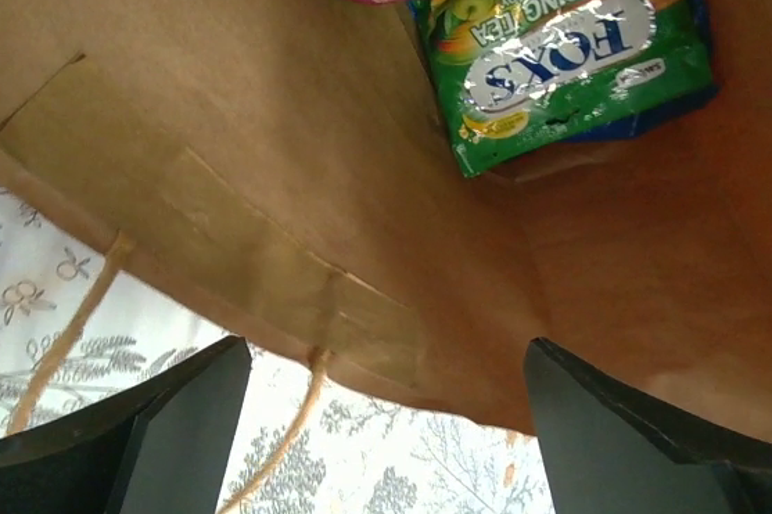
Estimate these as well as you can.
Question: Is the bag at (246, 119) sitting left or right of the green pack at (566, 39) in the photo?
Answer: left

Question: Picture-wise, is the bag at (246, 119) up or down from the green pack at (566, 39)?
Answer: down

Question: In the direction the gripper is pointing, would moving 4.3 centimeters leave the fingertips short of the bag at (246, 119)? (Y/N)
Answer: Y

